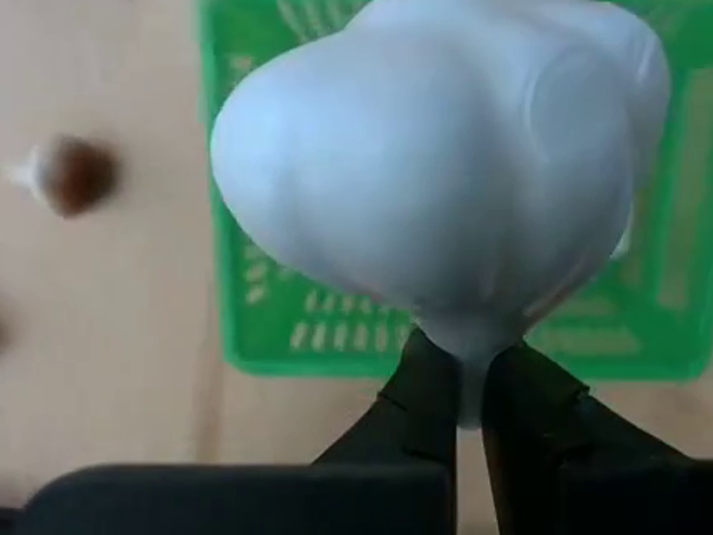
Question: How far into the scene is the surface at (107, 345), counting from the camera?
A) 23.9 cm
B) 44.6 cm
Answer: A) 23.9 cm

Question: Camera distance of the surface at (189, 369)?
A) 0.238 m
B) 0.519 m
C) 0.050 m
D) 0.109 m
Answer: A) 0.238 m

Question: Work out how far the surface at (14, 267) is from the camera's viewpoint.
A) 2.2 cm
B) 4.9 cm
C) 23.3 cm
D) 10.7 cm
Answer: C) 23.3 cm

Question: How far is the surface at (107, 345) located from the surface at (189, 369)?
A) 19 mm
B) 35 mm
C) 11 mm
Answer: B) 35 mm

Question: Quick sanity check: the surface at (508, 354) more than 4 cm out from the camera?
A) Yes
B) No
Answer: A) Yes

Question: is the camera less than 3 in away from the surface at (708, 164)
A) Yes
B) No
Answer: B) No

